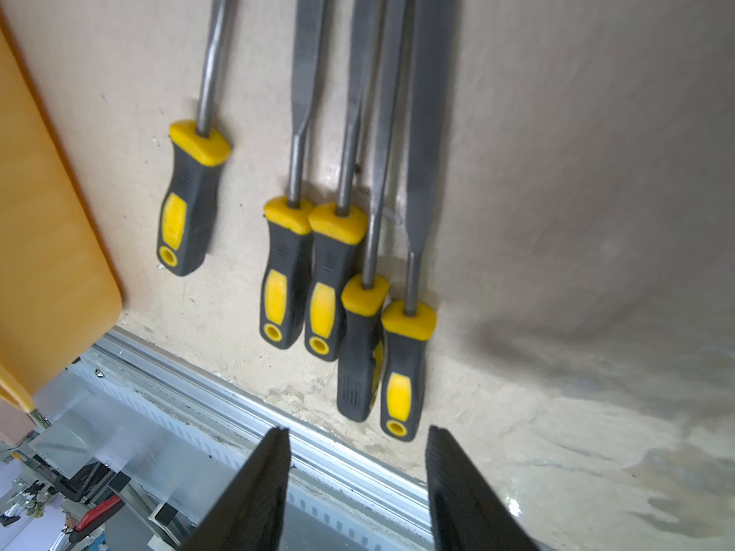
Left or right of the claw is the loose files @ (326,281)? Reply in plain English. Relative to the gripper, the loose files @ (326,281) are on the left.
What is the vertical displacement of the loose files @ (326,281) from the gripper axis in the gripper's frame? Use centimeters. Reply in plain English. In the wrist camera image, the vertical offset of the loose files @ (326,281) from the gripper's pointing line is 4.2 cm up.
How far ahead, along the approach direction, is the loose files @ (326,281) from the gripper fingers? Use centimeters. Reply in plain English. Counting only the direction the gripper points, the loose files @ (326,281) are ahead of the jaw tips by 2.4 cm.
